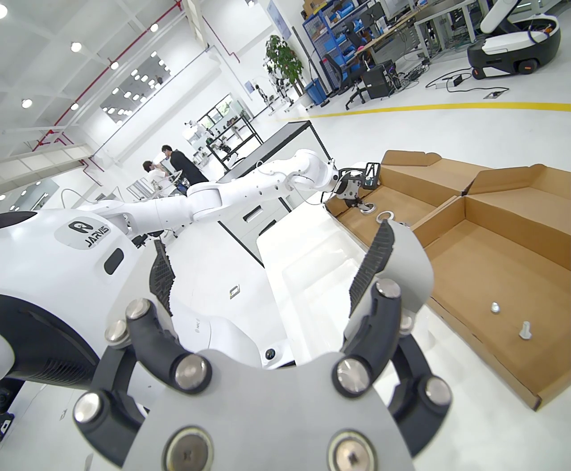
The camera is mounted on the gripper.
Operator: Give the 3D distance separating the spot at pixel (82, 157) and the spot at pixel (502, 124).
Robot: Just about 778.1 centimeters.
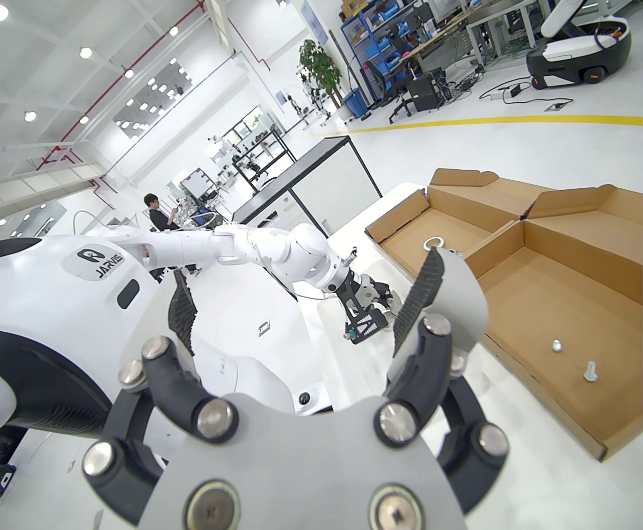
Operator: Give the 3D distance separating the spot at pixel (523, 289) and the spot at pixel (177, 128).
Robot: Just about 677.8 centimeters.
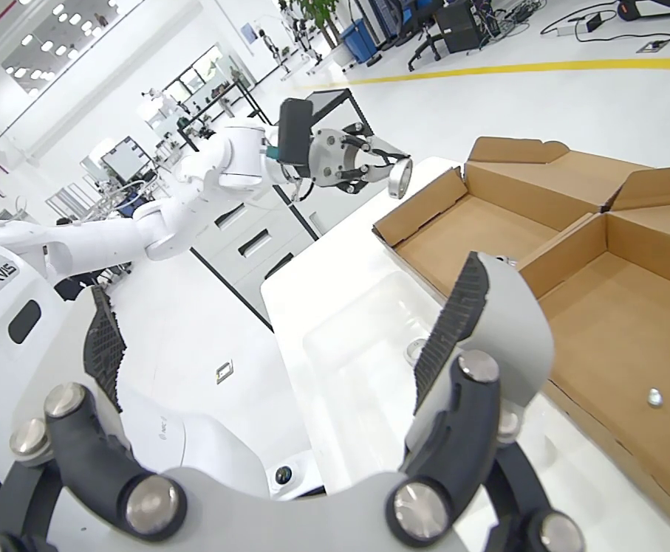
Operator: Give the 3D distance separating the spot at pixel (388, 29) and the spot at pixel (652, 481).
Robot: Just about 513.1 centimeters.
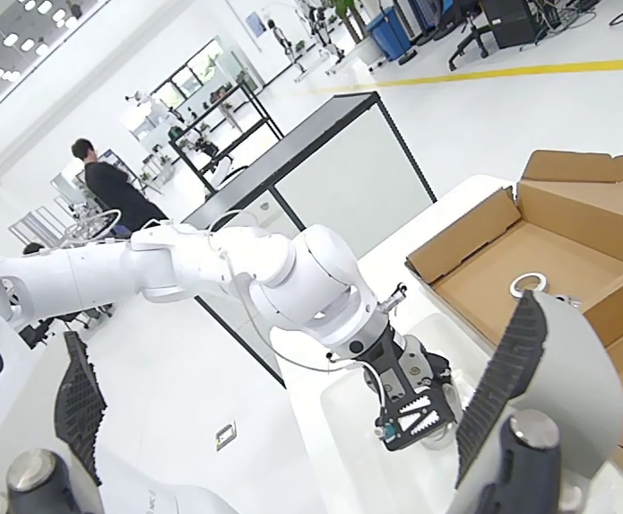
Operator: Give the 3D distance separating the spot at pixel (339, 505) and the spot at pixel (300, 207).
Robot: Just about 77.4 centimeters.
